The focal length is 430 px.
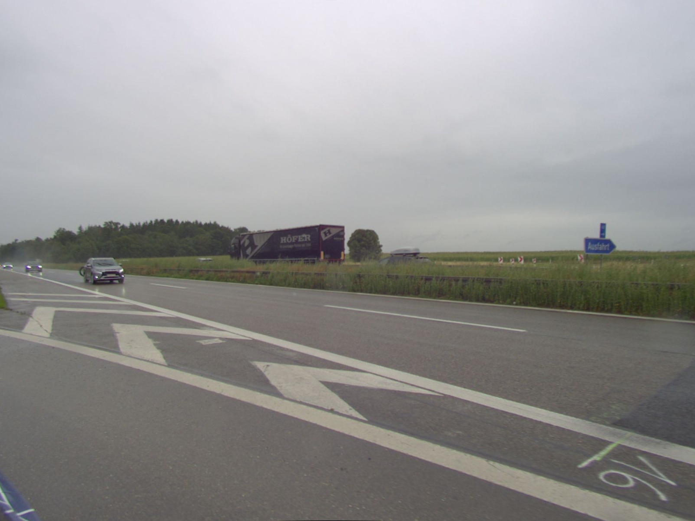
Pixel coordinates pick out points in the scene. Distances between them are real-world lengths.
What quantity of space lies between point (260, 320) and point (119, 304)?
751 centimetres

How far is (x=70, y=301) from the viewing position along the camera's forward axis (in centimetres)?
1592

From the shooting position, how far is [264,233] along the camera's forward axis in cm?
4016

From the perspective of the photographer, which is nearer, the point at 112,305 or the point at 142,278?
the point at 112,305

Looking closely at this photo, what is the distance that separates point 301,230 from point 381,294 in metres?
19.2

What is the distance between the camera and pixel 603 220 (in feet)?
88.2

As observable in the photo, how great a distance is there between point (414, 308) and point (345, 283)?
6.80 m

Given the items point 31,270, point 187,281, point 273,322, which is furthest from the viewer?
point 31,270

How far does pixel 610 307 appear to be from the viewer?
35.8ft

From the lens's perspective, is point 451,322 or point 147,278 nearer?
point 451,322

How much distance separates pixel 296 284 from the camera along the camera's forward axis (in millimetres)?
21651

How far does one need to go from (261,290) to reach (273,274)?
2.90m

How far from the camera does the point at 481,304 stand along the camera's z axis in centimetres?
1313

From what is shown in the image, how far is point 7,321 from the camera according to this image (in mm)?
10909

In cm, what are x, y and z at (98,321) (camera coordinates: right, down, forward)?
(-609, 145, 1042)

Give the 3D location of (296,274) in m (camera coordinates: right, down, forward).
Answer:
(-2.60, 0.68, 22.16)

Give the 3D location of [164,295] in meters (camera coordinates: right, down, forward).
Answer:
(-7.64, 1.42, 17.90)

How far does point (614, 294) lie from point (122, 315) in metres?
12.7

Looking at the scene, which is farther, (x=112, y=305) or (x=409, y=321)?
(x=112, y=305)

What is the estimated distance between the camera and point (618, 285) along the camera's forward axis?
430 inches

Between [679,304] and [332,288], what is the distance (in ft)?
40.7

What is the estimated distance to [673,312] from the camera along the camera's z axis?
991 cm

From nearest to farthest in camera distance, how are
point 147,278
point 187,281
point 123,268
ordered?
1. point 187,281
2. point 147,278
3. point 123,268
